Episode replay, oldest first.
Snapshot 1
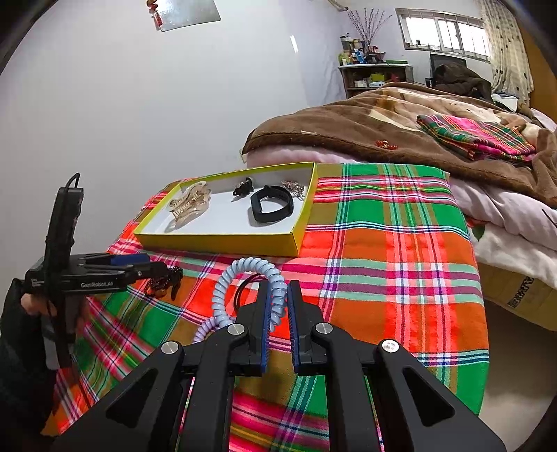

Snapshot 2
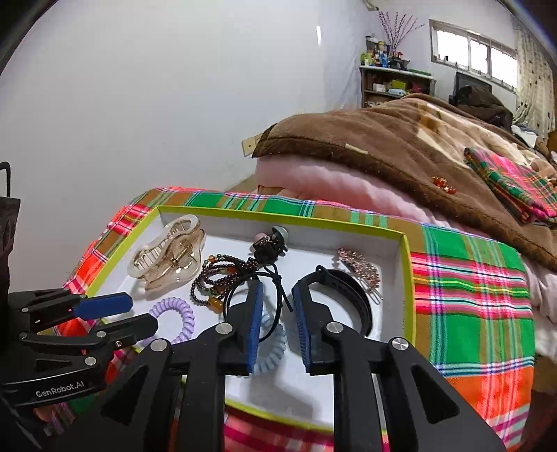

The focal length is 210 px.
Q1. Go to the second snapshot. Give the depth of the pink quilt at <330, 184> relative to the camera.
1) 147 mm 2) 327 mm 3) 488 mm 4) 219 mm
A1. 2)

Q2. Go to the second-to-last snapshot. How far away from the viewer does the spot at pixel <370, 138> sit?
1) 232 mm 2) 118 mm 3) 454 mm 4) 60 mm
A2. 3)

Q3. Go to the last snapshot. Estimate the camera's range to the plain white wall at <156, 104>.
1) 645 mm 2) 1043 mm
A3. 1)

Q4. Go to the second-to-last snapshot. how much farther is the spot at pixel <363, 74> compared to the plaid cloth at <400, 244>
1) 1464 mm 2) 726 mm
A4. 1)

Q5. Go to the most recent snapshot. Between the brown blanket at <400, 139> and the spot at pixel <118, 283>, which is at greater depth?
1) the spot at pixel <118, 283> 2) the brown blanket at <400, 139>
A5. 2)

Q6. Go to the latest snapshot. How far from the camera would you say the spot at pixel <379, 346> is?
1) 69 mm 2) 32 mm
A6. 1)

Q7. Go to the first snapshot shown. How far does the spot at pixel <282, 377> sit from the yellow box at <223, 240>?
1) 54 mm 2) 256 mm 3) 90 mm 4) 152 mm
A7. 4)

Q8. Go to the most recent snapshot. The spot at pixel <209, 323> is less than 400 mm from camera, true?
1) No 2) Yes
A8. 2)

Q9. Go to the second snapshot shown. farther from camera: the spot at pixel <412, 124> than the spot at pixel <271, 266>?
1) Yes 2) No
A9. 1)

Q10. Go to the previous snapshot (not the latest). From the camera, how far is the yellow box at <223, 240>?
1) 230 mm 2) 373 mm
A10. 1)

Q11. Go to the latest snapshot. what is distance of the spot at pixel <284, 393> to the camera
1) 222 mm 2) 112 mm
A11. 2)

